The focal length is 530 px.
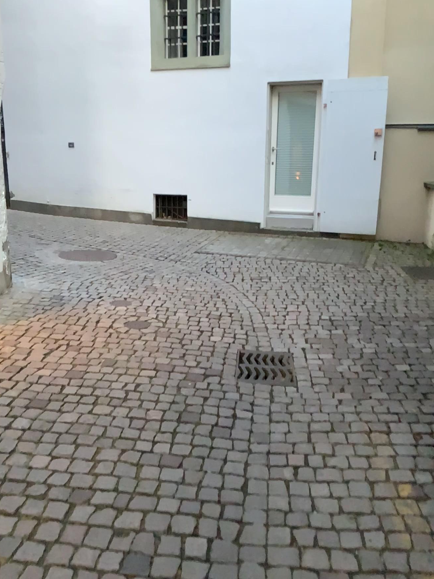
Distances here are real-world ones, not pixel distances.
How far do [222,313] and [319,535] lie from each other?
2.71 metres

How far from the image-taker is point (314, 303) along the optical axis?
4.83 meters

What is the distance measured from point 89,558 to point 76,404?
1.15 m

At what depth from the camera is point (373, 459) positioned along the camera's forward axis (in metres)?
2.43

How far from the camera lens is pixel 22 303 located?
4.50m

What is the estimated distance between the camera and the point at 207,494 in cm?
220

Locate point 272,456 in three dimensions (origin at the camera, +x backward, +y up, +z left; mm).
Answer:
(-2485, -783, -259)

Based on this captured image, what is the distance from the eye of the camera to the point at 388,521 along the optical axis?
6.65ft

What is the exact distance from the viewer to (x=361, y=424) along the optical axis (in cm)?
275

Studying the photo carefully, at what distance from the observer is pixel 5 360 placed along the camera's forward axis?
341 cm

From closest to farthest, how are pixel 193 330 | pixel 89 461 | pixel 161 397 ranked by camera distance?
pixel 89 461, pixel 161 397, pixel 193 330

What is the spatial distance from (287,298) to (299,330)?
80cm

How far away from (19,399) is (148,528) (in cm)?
128

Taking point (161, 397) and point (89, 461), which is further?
point (161, 397)

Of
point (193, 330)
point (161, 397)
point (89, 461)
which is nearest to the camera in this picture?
point (89, 461)

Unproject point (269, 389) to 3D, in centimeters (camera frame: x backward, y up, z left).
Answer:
(-320, -61, -32)

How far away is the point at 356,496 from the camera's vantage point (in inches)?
85.7

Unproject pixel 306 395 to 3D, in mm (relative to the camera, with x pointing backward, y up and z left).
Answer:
(-3133, -624, -533)

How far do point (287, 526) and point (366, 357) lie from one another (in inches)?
73.6

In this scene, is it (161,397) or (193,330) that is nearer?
(161,397)

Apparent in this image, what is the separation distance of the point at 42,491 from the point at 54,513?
0.53 feet

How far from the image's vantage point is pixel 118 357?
3.56m
